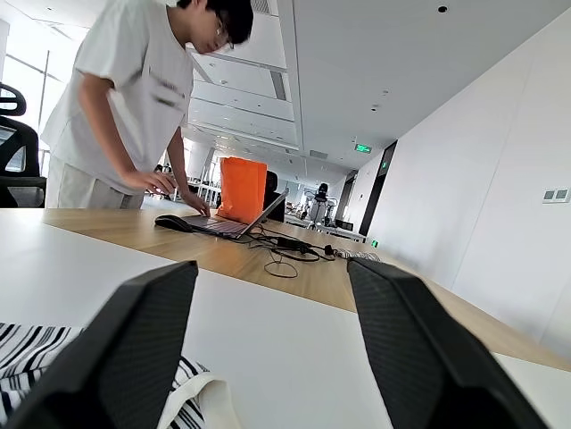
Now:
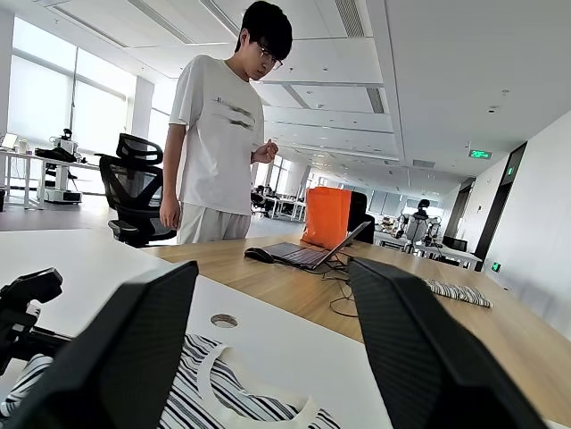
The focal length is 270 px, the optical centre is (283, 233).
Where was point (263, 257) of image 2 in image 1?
[180, 226]
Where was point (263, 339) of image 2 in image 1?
[206, 299]
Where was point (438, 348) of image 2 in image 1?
on the gripper
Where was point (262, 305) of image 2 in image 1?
hidden
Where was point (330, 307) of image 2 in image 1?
[265, 270]
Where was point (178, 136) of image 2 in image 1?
moved
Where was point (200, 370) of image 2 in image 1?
hidden
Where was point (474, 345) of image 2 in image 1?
on the gripper
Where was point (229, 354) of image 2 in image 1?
hidden
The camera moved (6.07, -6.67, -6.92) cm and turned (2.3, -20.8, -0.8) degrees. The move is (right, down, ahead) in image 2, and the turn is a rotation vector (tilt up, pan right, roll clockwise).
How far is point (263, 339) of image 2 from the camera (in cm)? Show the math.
Match in image 1: (206, 299)
Lens distortion: small
Corrected for the turn = (206, 299) rotated by (-2.3, 20.8, 0.8) degrees = (305, 308)
Shift in x = 305 - 263 = 42 px
Pixels from centre = 305 - 283 = 22 px
Depth = (focal length · move right - pixels from centre · move ahead) / shift = (270 · 6.07 - 22 · (-6.92)) / 42 = (1638.9 - (-152.24)) / 42 = 1791.14 / 42 = 42.6 cm
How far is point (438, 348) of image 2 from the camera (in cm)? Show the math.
Match in image 1: it moves with the camera, so can't triangulate
Estimated depth ≈ 5.6 cm
